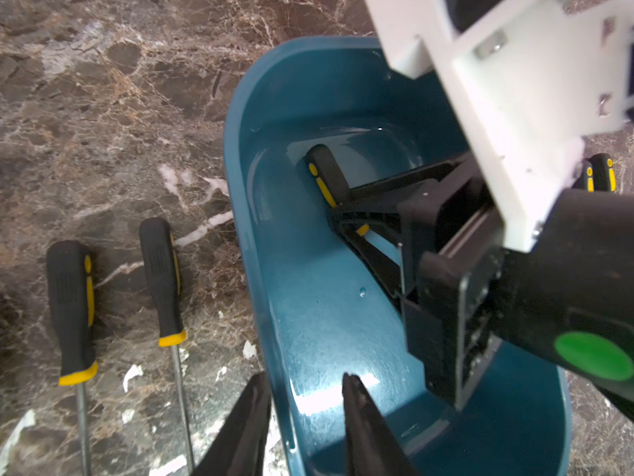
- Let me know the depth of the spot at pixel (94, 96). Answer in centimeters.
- about 13.8 centimetres
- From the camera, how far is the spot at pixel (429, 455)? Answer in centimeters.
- about 19.2 centimetres
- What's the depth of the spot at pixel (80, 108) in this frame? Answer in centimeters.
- about 13.5 centimetres
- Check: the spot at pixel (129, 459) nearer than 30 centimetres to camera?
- yes
